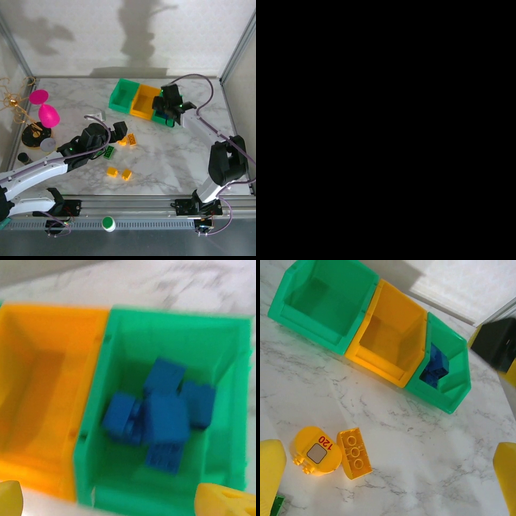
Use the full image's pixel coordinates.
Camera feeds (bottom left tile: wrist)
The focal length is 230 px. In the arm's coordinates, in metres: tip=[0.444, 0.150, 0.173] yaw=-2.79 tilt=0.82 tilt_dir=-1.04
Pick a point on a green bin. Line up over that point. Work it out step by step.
Green bin: at (179, 324)
Spot straight below the gripper: (134, 495)
Offset right in the picture ≈ 0.048 m
Offset up in the picture ≈ 0.137 m
Picture right, in the arm's axes = (cos(yaw), sin(yaw)) = (cos(-2.79), sin(-2.79)) = (-0.939, -0.344)
Picture up, in the arm's axes = (-sin(yaw), cos(yaw)) = (0.344, -0.939)
Move = offset right × picture right + offset up × picture up = 0.048 × (-0.939, -0.344) + 0.137 × (0.344, -0.939) = (0.002, -0.145) m
New position = tip + move = (0.444, 0.150) + (0.002, -0.145) = (0.446, 0.005) m
Length of the move = √(0.002² + (-0.145)²) = 0.145 m
Lined up before the move (within 0.02 m)? 0.145 ≥ 0.02, so no
